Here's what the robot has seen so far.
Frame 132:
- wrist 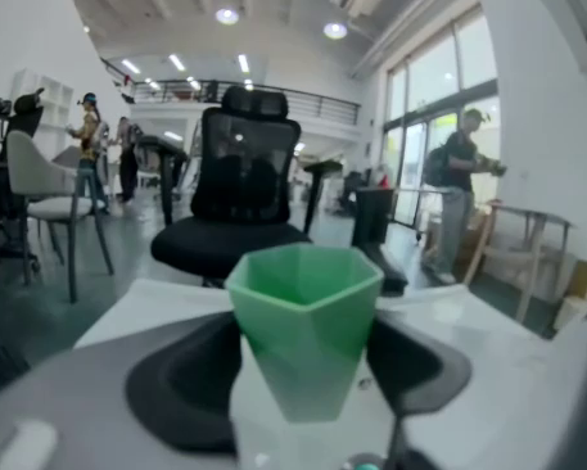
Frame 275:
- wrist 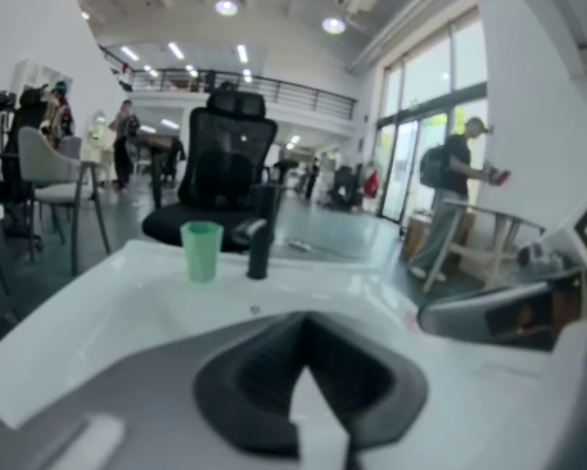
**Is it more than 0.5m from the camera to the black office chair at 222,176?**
yes

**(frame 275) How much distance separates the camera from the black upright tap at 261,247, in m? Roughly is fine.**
Looks like 0.3m.

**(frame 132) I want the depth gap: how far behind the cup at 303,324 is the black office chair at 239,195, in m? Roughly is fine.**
About 0.8m further away.

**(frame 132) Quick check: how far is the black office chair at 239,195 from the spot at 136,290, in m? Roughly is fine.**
Around 0.7m.

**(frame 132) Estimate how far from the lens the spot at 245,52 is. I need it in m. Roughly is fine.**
Close to 4.0m.

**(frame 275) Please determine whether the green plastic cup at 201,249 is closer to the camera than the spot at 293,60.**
yes

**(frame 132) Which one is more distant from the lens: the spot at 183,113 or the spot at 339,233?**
the spot at 183,113

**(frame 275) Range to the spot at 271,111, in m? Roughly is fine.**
About 4.7m from the camera.

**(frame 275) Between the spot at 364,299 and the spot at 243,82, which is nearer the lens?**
The spot at 364,299 sits closer.

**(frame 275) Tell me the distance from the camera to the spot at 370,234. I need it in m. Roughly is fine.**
About 3.0m.

